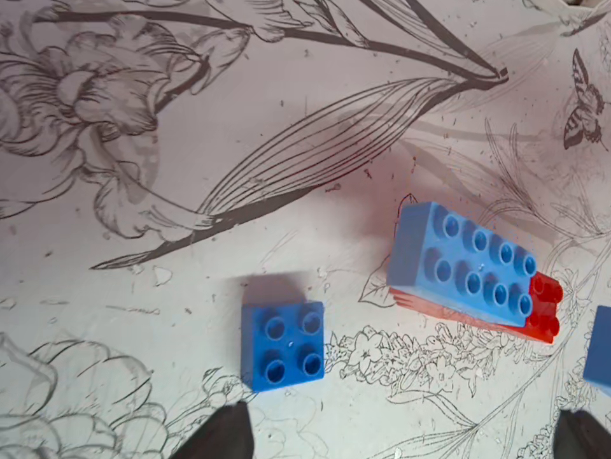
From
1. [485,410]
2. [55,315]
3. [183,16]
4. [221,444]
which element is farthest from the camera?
[485,410]

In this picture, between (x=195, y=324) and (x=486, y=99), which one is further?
(x=486, y=99)

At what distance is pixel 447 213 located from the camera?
6.04 inches

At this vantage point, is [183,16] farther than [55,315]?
Yes

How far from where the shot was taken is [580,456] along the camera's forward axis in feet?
0.26

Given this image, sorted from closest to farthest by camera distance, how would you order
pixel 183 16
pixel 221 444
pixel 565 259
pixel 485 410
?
pixel 221 444
pixel 183 16
pixel 485 410
pixel 565 259

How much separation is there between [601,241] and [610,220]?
26mm

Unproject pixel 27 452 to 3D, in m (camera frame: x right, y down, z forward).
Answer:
(-0.091, 0.070, 0.180)

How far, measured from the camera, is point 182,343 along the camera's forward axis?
0.20 metres

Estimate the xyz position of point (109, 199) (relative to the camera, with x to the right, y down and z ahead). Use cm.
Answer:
(-7.4, -1.2, 19.2)

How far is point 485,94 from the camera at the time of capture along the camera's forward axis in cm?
27.7

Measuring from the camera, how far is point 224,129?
21.0 centimetres

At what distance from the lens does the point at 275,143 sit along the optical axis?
218mm

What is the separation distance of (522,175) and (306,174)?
16.9cm

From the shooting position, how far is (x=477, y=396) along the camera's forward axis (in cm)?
25.7

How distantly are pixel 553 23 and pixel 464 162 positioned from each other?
16.7cm

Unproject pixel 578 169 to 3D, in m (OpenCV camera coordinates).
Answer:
(0.226, -0.046, 0.313)

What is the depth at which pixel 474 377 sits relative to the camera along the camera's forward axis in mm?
257

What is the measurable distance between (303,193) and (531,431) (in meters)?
0.22

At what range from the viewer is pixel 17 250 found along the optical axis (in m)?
0.18

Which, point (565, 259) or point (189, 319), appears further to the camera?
point (565, 259)

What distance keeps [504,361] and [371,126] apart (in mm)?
168

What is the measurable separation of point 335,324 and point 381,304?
0.095ft
